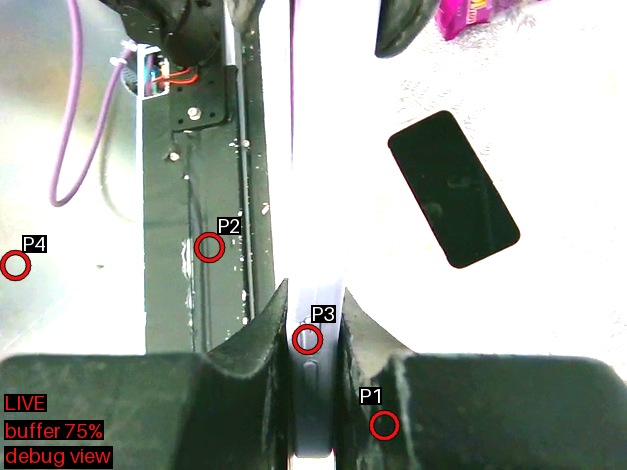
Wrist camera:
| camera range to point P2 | 417 millimeters |
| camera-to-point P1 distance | 41 millimeters |
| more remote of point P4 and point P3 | Point P4 |
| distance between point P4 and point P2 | 265 millimeters |
